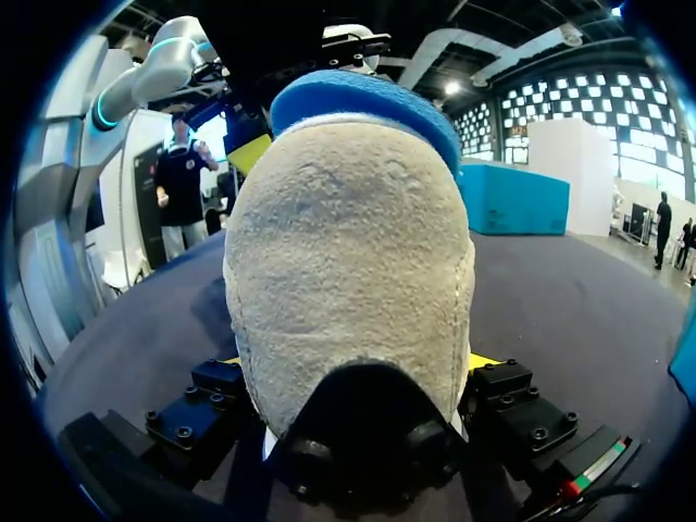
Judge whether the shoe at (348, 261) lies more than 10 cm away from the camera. No
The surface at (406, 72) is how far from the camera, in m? It's roughly 4.409 m from the lens.
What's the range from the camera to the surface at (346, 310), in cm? It's 4.9 cm away.
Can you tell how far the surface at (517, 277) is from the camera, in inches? The depth is 9.0 in.
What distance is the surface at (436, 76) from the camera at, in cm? 470.0 cm from the camera.
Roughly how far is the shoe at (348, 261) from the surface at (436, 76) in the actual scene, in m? They're about 7.562 m apart.
